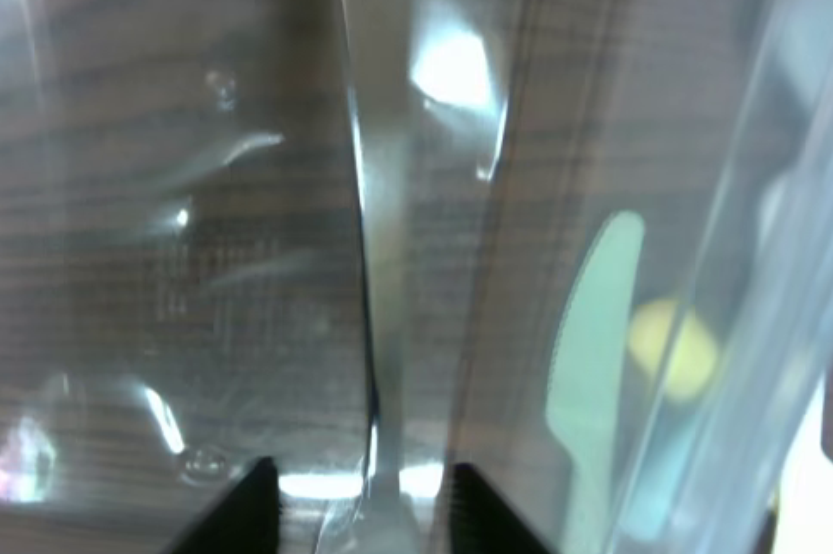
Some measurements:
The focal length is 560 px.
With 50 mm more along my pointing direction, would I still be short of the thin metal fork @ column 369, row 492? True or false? True.
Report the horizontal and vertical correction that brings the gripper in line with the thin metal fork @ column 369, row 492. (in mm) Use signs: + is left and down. (-2, +78)
